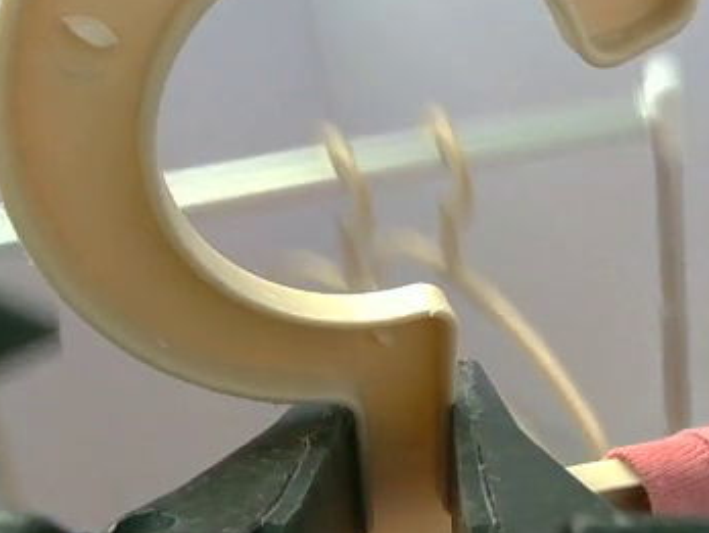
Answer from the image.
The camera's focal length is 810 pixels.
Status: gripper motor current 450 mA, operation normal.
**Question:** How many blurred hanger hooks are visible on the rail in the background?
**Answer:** There are two blurred hanger hooks on the rail.

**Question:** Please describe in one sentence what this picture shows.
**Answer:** The picture shows a gripper holding a beige hanger by the base of its hook, with a pale rail and further hangers blurred in the background and a piece of pinkish-red fabric at the lower right.

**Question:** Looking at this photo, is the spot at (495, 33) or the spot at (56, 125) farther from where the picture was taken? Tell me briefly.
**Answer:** The spot at (495, 33), by depth.

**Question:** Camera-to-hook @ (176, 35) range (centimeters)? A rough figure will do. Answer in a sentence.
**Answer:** It's about 8 centimetres away.

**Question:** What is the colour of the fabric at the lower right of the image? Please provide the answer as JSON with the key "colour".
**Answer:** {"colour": "pinkish red"}

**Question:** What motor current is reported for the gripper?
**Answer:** 450 mA

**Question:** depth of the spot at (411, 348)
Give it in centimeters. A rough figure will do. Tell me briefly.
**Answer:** Around 11 centimetres.

